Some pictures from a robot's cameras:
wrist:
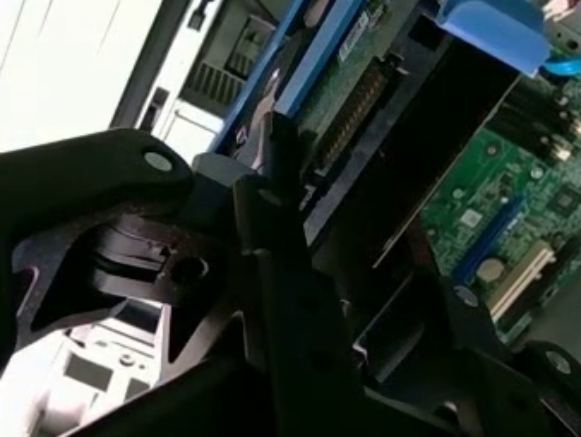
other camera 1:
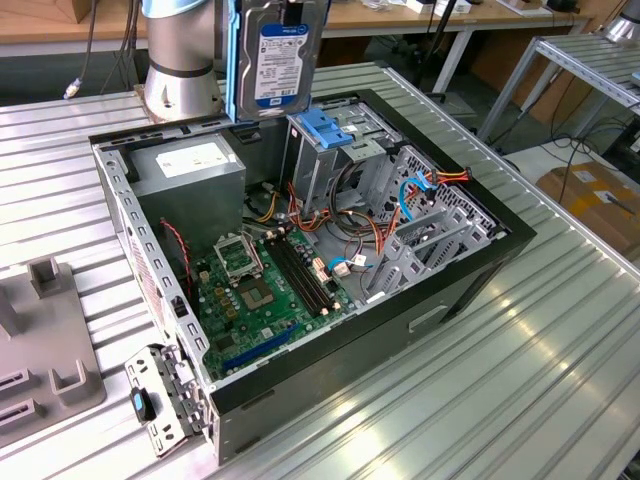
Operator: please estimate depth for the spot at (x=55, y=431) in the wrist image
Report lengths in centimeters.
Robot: It's roughly 62.8 centimetres from the lens.
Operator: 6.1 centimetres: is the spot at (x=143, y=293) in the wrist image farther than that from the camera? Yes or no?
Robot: Yes
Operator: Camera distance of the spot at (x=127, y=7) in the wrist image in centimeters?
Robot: Maybe 44.5 centimetres.
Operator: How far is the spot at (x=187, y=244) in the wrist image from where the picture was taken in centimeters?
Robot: Maybe 10.8 centimetres.
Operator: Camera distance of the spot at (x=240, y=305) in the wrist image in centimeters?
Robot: Close to 9.4 centimetres.
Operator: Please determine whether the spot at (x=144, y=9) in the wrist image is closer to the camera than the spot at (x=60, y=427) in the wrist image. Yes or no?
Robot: Yes
